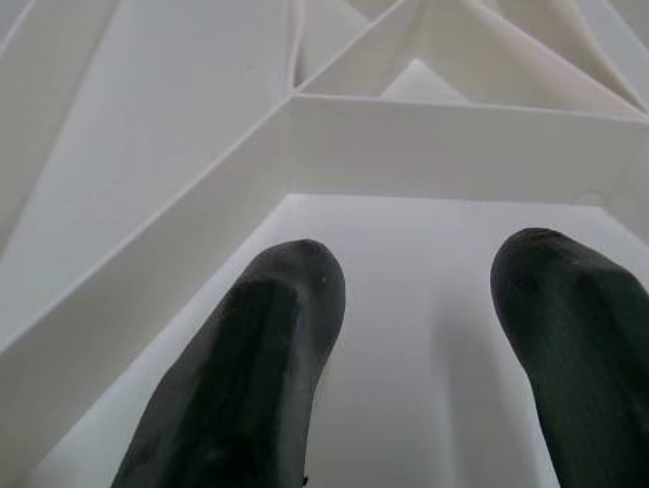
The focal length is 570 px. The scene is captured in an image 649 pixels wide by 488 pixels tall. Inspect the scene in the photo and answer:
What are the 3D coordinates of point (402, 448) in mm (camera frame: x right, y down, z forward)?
(15, 39, 110)

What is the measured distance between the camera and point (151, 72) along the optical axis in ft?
0.58

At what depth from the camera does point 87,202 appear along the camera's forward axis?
0.463 feet

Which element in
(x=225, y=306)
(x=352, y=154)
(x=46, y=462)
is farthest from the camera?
(x=352, y=154)

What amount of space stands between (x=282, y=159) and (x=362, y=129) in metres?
0.02

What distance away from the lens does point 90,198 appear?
142 mm

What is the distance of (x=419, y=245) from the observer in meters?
0.15

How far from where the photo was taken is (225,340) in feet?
0.22

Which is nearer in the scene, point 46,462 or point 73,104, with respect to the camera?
point 46,462

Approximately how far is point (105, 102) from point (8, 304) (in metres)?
0.07

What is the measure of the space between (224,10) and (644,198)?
155 millimetres

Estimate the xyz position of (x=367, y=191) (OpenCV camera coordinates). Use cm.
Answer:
(1.2, -1.5, 15.5)

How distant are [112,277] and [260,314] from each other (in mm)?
55

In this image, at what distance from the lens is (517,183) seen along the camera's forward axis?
156mm

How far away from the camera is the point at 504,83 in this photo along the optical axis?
0.576ft

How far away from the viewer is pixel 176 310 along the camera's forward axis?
0.13m

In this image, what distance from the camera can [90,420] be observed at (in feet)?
0.37

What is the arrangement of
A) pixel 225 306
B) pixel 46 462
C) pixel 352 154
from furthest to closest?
pixel 352 154, pixel 46 462, pixel 225 306

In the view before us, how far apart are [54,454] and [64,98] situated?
10.0 cm

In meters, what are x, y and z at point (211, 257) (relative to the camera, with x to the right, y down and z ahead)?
(-0.026, 0.003, 0.135)

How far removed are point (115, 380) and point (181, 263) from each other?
2.7 centimetres

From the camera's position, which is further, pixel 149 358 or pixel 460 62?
pixel 460 62
